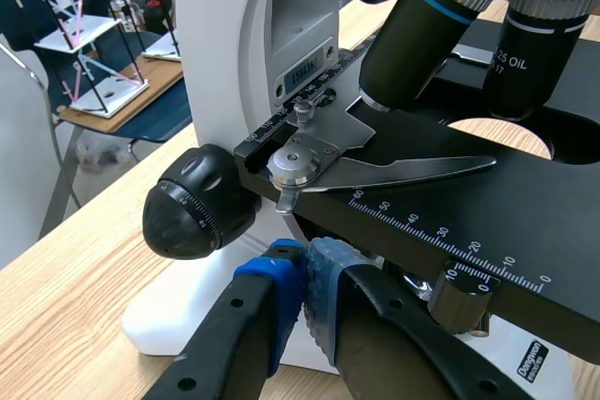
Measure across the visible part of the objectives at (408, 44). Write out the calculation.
True size ≈ 2.1 cm
Endpoints: (382, 25), (439, 67)
Size in the image = √((439 − 382)² + (67 − 25)²) = 71 px
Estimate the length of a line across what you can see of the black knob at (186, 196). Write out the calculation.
True size ≈ 4.9 cm
Endpoints: (168, 167), (220, 247)
Size in the image = √((220 − 168)² + (247 − 167)²) = 95 px
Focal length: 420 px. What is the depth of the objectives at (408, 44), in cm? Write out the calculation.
Depth = focal length × true size ÷ size in the image = 420 × 2.1 ÷ 71 = 12.4 cm
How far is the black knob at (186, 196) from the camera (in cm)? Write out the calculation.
Depth = focal length × true size ÷ size in the image = 420 × 4.9 ÷ 95 = 21.7 cm
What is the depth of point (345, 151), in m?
0.152
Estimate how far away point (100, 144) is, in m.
1.611
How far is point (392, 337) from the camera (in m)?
0.085
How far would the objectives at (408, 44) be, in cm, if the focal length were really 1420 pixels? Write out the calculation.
Depth = focal length × true size ÷ size in the image = 1420 × 2.1 ÷ 71 = 42.0 cm
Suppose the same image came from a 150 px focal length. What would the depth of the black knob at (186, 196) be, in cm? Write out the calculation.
Depth = focal length × true size ÷ size in the image = 150 × 4.9 ÷ 95 = 7.7 cm
